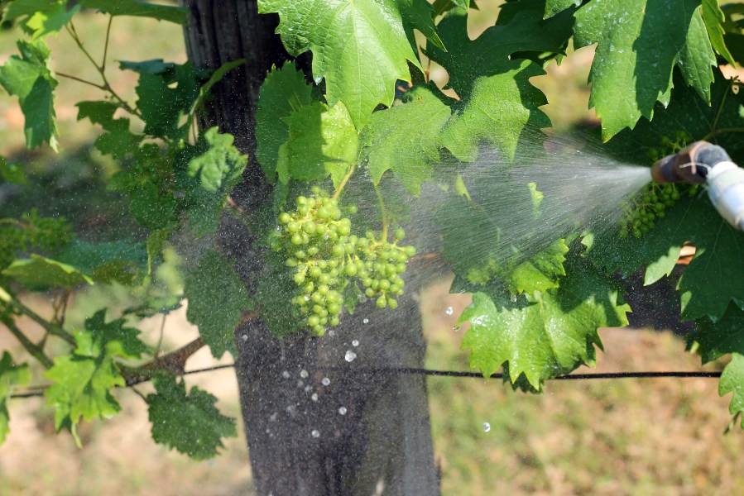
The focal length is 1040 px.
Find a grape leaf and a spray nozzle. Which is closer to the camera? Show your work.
Grape leaf: pixel (543, 326), depth: about 84.9 cm
Spray nozzle: pixel (689, 164), depth: about 73.9 cm
Comparison: 73.9 < 84.9
Closer to the camera: spray nozzle
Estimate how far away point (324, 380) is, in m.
0.99
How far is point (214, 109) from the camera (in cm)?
99.3
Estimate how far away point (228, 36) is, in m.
0.97
